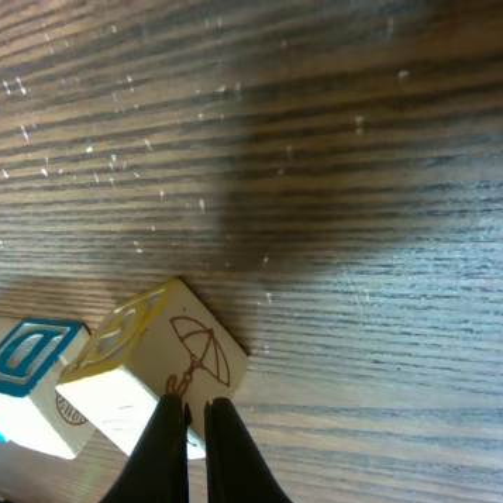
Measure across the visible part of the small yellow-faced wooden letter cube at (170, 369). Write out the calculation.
Real size ≈ 3.9 cm
Edges: (108, 437), (216, 320)
Apparent size = √((216 − 108)² + (437 − 320)²) = 159 px
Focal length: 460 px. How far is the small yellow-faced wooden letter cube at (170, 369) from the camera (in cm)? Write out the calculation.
Depth = focal length × real size / apparent size = 460 × 3.9 / 159 = 11.3 cm
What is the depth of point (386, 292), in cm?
9.2
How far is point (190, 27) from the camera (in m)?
0.075
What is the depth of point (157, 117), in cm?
8.9
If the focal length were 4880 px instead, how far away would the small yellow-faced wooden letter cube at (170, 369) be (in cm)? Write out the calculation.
Depth = focal length × real size / apparent size = 4880 × 3.9 / 159 = 119.7 cm
